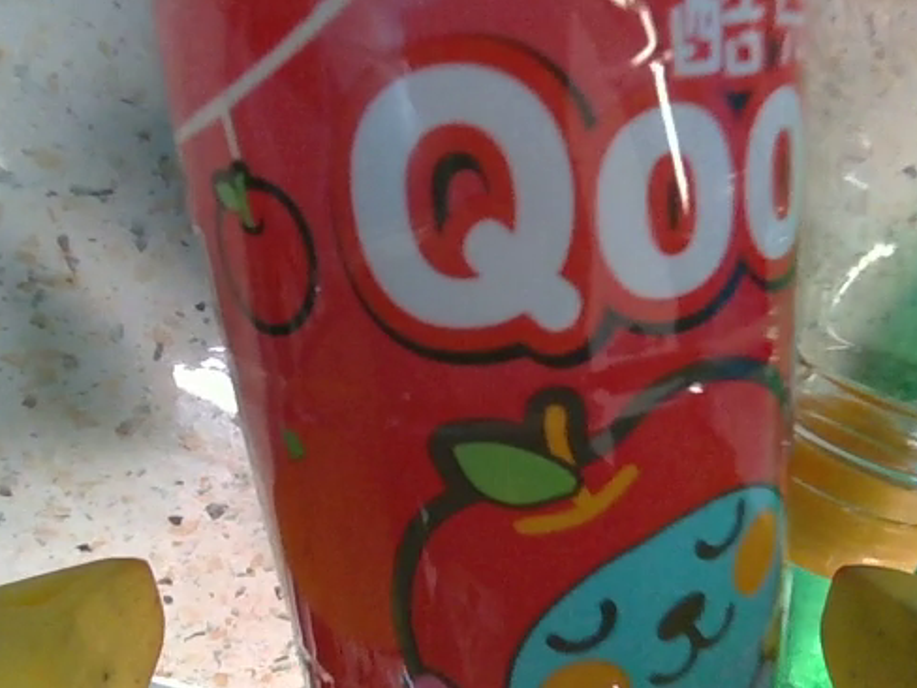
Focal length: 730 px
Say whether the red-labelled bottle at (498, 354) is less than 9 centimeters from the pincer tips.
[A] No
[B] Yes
B
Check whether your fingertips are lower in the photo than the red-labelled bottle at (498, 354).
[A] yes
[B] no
A
